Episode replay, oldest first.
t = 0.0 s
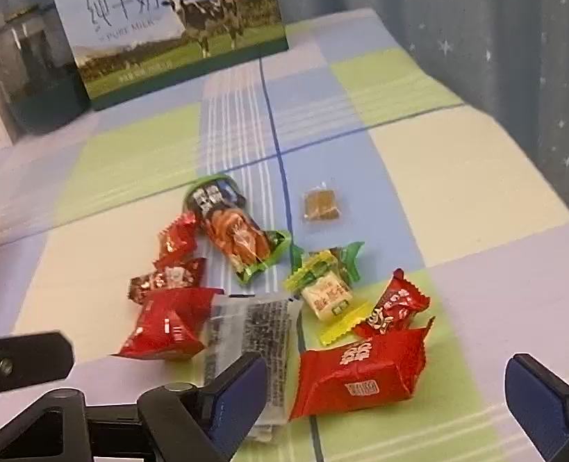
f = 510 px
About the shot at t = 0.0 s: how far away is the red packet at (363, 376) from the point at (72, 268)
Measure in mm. The distance is about 273 mm.
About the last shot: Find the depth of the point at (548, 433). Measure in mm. Depth: 89 mm.
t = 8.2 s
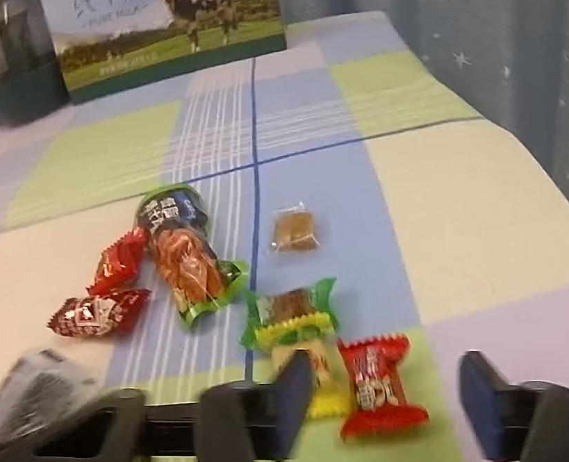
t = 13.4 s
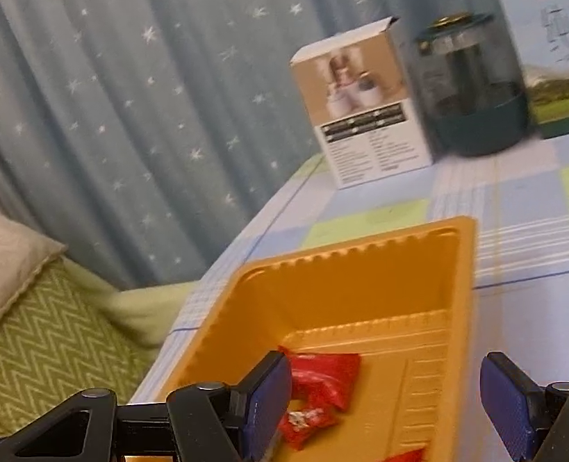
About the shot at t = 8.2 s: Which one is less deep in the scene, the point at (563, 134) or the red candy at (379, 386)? The red candy at (379, 386) sits closer.
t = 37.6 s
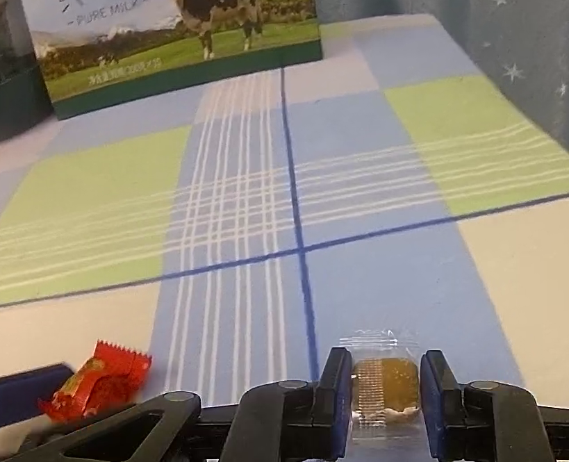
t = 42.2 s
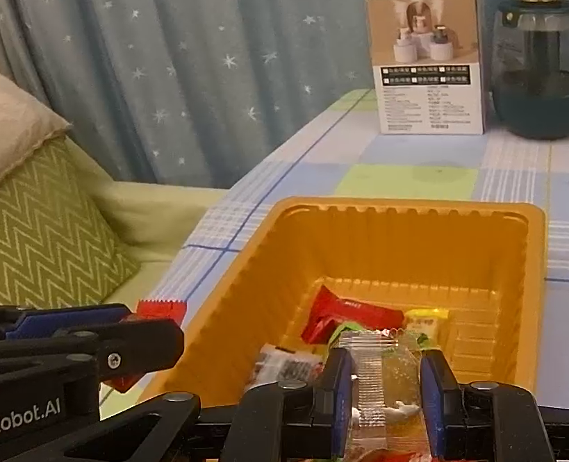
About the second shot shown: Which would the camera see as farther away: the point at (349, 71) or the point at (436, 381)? The point at (349, 71) is further away.
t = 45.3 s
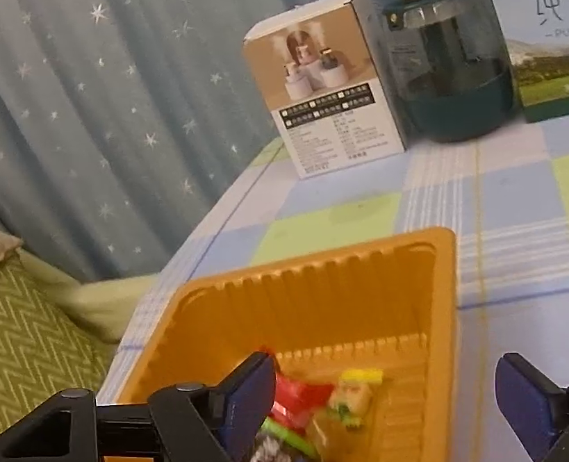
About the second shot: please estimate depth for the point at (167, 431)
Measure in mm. It's 86 mm away.
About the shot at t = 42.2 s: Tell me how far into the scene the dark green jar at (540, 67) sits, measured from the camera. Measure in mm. Depth: 518 mm.
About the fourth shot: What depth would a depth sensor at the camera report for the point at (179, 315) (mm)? Roughly 236 mm from the viewpoint.
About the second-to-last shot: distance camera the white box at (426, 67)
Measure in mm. Its depth is about 592 mm.
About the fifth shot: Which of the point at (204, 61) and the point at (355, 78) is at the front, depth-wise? The point at (355, 78) is closer.
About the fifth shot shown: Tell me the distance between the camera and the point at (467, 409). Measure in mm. Approximately 92 mm.
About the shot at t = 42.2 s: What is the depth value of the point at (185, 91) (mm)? It's 1148 mm away.
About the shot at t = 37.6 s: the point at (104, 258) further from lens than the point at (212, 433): yes
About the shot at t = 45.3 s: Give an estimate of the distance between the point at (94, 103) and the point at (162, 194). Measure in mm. The distance is about 245 mm.
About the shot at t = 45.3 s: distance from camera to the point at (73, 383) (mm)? Looks like 1024 mm.
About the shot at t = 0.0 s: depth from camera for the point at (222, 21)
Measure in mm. Roughly 621 mm.
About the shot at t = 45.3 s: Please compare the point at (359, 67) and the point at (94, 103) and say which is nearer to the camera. The point at (359, 67) is nearer the lens.
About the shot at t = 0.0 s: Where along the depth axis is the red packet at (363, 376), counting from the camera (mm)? Looks like 214 mm.
